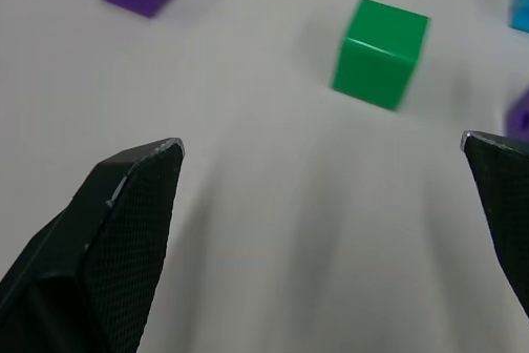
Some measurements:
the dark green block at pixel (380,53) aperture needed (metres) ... 0.027
